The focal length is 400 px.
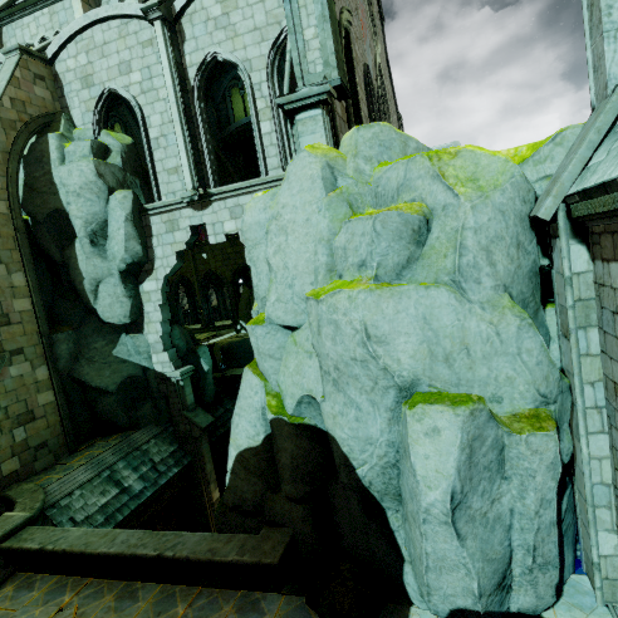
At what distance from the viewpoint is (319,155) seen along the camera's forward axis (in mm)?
7848

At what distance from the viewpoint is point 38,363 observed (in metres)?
14.5

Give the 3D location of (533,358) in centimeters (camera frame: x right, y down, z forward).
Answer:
(328, 72, 566)

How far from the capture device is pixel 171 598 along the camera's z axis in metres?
8.19

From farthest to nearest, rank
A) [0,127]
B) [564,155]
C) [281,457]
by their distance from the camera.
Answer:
[0,127] > [281,457] > [564,155]

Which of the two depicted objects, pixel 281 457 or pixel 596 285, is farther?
pixel 281 457

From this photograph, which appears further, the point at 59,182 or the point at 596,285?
the point at 59,182

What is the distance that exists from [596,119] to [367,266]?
3.64 m

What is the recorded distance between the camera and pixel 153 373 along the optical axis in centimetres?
1675

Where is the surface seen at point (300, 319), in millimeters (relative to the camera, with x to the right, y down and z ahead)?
(-133, 217, 8179)

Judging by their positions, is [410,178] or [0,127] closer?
[410,178]

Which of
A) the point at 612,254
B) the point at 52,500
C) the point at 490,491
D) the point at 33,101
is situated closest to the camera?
the point at 612,254

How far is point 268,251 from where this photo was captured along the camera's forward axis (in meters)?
8.56

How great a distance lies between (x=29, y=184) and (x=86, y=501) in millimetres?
11306

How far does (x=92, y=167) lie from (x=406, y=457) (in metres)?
14.8

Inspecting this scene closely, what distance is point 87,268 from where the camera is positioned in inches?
608

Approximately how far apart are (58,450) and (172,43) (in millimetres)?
14725

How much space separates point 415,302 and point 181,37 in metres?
14.2

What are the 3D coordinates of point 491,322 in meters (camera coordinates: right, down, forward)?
(2.67, 0.19, 5.67)

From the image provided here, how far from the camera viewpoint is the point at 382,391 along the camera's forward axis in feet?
19.4

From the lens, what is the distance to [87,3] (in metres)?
18.6

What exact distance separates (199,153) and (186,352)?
27.3 feet

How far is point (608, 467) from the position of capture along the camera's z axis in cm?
566
